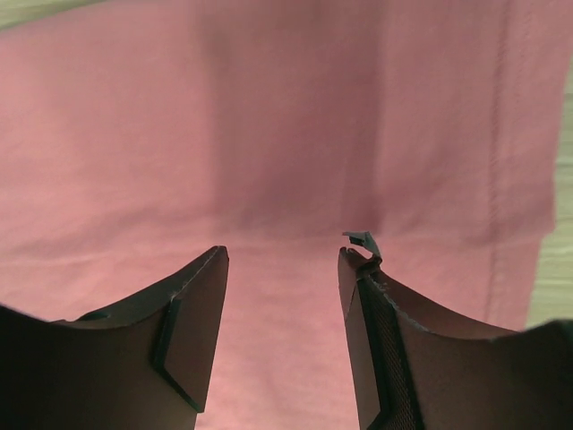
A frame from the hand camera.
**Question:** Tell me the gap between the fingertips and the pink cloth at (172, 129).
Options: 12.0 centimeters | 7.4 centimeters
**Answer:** 7.4 centimeters

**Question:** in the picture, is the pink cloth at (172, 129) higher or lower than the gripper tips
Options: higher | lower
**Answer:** higher

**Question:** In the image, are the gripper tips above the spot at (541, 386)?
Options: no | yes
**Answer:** yes

